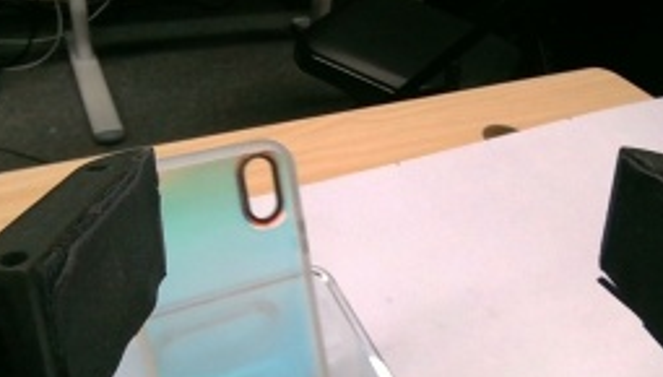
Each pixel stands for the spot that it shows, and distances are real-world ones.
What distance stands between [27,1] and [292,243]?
186.2 cm

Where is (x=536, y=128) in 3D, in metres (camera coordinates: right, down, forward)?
(0.188, -0.055, 0.509)

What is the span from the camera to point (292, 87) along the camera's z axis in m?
1.714

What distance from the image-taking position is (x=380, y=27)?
1.119 m

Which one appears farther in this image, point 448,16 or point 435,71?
point 448,16

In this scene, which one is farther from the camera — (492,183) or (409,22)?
(409,22)

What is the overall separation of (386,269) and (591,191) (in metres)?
0.207

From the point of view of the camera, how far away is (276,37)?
1932 mm

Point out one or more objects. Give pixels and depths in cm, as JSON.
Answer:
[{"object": "case", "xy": [232, 323], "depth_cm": 23.7}]

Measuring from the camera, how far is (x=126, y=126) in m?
1.455

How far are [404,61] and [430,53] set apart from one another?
0.235 ft

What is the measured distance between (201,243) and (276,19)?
192.0cm

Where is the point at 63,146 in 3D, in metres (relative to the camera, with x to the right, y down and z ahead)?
(-0.640, -0.100, 1.364)

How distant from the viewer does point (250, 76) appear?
1719mm

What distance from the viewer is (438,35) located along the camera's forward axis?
1127 mm

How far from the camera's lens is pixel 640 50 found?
123.3 cm

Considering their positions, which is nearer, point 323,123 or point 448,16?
point 323,123

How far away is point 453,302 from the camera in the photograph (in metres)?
0.346
